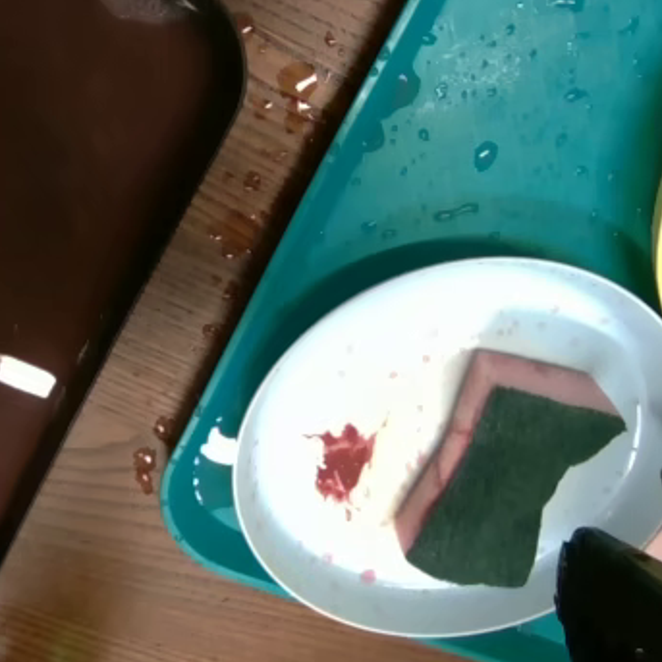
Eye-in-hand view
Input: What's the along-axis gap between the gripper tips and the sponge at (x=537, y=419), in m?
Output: 0.123 metres
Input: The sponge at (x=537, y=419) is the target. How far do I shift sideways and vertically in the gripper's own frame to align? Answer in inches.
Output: 4.1 inches right, 2.3 inches down
